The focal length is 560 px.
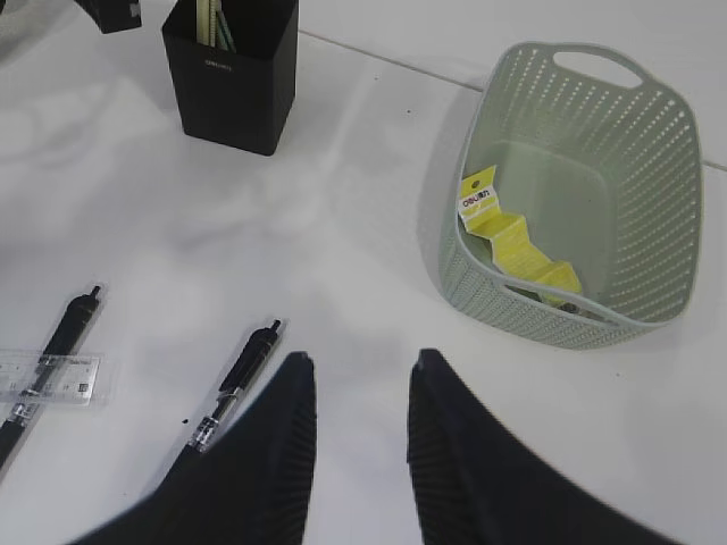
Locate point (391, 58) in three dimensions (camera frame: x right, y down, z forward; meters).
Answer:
(0.024, -0.178, 0.516)

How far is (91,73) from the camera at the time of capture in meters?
0.47

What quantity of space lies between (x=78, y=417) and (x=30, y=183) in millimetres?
180

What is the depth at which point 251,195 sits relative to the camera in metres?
0.43

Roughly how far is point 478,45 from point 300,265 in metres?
0.29

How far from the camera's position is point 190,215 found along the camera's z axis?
41.5cm

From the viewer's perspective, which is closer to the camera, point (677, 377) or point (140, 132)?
point (677, 377)

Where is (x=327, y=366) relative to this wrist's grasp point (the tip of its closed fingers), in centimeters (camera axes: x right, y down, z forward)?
(-2.4, 5.2, 25.3)

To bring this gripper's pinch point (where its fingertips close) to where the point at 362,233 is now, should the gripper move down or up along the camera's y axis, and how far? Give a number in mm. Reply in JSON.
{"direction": "up", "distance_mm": 39}

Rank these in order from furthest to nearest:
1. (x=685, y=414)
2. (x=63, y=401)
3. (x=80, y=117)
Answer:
1. (x=80, y=117)
2. (x=685, y=414)
3. (x=63, y=401)

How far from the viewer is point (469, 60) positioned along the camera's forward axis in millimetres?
526

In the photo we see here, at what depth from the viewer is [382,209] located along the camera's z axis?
439mm

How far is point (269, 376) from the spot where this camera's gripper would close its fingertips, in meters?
0.26

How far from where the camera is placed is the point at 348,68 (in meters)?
0.50

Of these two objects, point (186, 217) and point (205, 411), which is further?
point (186, 217)

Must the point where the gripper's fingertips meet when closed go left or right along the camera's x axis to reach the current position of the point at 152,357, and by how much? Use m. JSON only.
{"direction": "left", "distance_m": 0.136}

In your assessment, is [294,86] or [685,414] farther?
[294,86]

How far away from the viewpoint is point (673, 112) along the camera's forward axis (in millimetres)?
414

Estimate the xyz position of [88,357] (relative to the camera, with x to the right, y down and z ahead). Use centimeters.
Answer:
(-17.6, 6.7, 35.7)

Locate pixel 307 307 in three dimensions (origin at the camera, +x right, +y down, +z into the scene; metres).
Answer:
(-0.041, 0.040, 0.392)

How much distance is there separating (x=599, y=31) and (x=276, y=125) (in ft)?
1.16

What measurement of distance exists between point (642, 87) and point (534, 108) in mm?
79

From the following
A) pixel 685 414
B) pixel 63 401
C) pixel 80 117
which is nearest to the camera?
pixel 63 401

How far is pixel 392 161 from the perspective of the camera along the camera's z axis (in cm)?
46.2

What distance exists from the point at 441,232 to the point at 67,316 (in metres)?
0.26

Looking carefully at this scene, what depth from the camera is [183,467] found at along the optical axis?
32.7 cm

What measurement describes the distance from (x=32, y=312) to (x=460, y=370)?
0.29 meters
